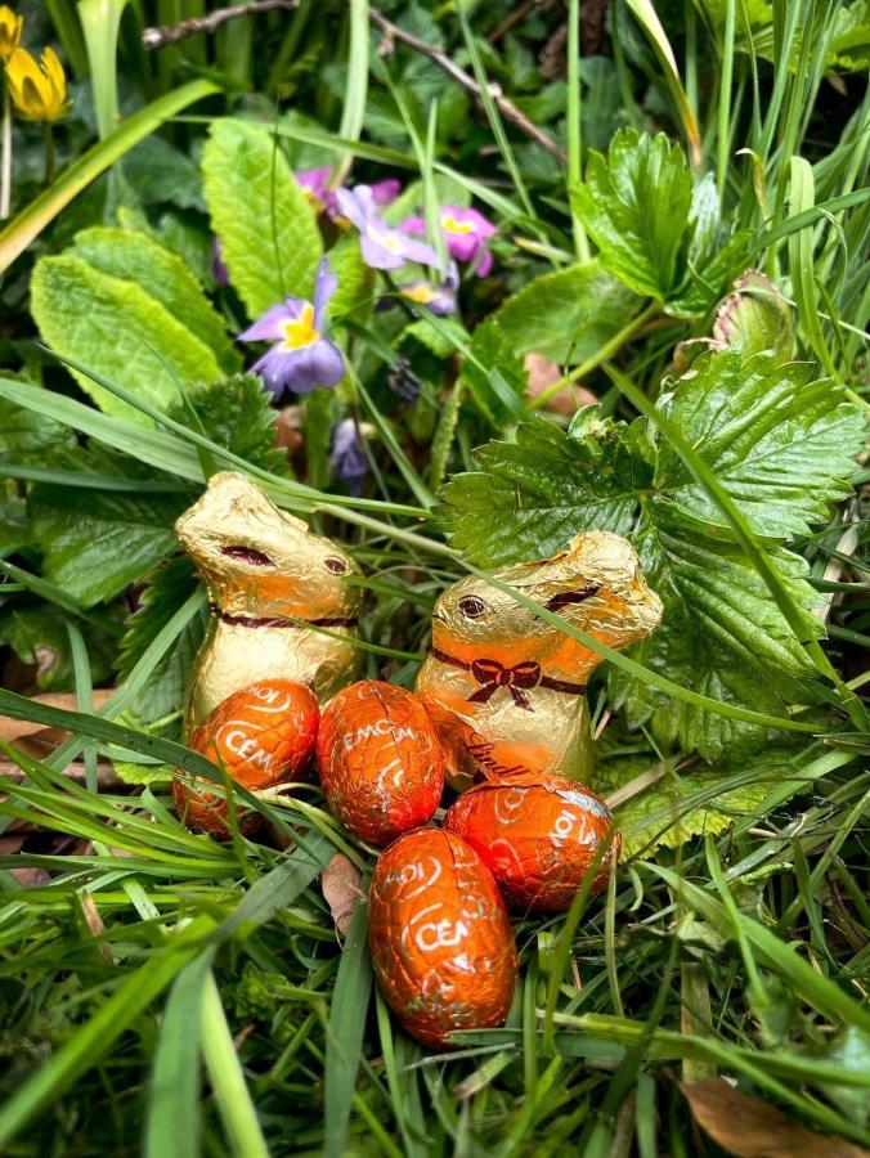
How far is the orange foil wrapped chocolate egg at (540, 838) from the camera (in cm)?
12.7
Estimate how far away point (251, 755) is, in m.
0.138
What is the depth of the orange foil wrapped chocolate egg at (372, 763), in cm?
13.2
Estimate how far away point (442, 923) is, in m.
0.115
